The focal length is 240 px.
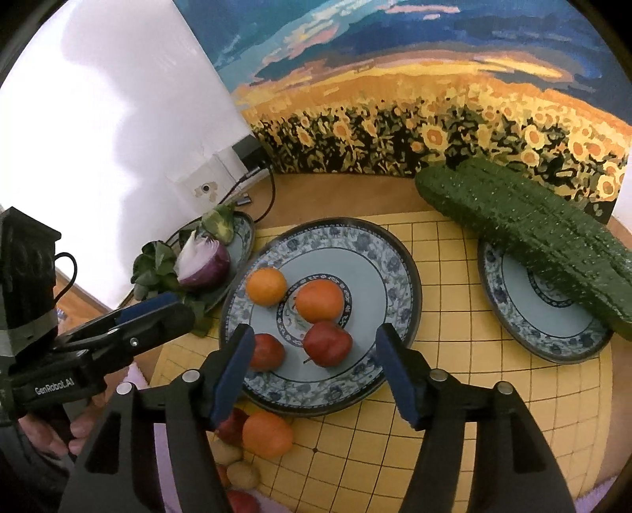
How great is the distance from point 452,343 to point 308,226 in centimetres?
16.8

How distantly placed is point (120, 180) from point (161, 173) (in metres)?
0.08

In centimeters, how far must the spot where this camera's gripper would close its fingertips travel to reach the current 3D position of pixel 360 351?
4.9

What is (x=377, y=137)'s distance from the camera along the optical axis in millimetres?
237

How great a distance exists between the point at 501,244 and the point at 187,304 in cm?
28.4

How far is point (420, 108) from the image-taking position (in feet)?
0.59

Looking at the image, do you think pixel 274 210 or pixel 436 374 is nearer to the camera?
pixel 436 374

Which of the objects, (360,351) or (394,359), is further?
(360,351)

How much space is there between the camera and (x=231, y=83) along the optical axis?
264mm

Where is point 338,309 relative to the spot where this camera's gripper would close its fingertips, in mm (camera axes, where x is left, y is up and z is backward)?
(-14, 5, -38)

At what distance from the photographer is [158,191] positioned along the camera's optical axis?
1.115 ft

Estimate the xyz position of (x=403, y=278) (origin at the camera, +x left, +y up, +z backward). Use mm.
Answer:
(-64, -10, -171)

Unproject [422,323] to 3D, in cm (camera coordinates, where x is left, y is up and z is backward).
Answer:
(-7.5, -4.2, -15.8)

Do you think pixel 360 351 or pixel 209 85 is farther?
pixel 209 85

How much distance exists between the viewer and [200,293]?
0.802 feet

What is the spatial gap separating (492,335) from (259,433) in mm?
167

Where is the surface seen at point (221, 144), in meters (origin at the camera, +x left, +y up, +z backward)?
(0.156, 0.198, -0.343)

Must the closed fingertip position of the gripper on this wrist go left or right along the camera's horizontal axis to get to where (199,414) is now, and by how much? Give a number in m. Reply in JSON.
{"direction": "left", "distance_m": 0.037}

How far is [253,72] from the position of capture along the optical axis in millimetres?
234

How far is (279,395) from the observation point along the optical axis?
0.16 m

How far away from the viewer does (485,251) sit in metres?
0.15

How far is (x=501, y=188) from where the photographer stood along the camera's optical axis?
0.13m

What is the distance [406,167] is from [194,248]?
0.832 ft

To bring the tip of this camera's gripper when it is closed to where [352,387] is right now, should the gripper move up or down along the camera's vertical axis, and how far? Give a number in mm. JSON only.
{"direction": "down", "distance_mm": 42}

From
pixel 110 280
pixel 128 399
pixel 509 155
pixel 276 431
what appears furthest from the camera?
pixel 110 280

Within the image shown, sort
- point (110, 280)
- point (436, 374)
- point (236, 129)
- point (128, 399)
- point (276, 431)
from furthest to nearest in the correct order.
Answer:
point (110, 280) > point (236, 129) > point (276, 431) > point (436, 374) > point (128, 399)

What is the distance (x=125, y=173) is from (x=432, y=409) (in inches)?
18.29
